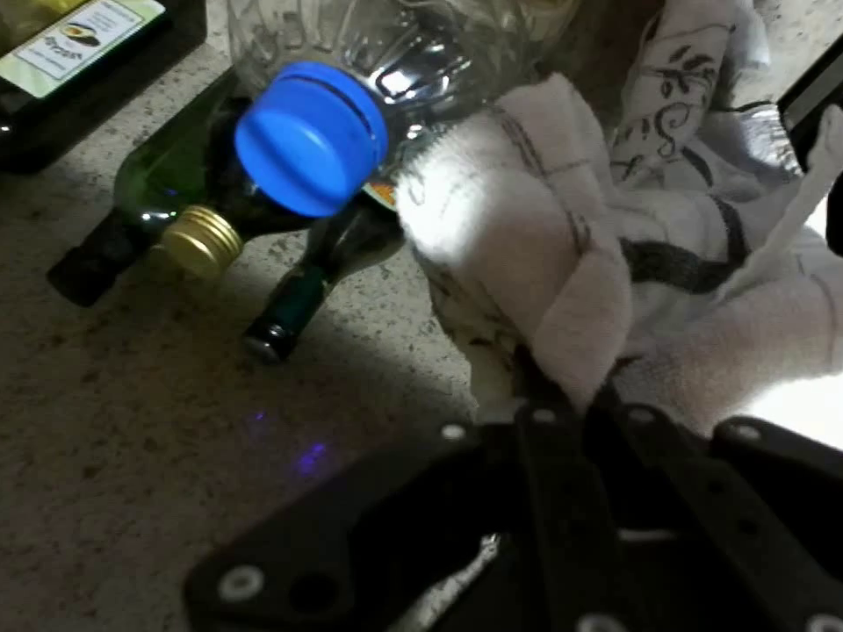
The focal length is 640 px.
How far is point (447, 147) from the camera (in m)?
0.161
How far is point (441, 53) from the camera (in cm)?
20.2
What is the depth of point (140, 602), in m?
0.359
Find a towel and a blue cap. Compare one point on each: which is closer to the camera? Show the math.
Towel: at (529, 210), depth ≈ 15.2 cm
Blue cap: at (312, 138), depth ≈ 18.4 cm
Depths: 15.2 < 18.4
Answer: towel
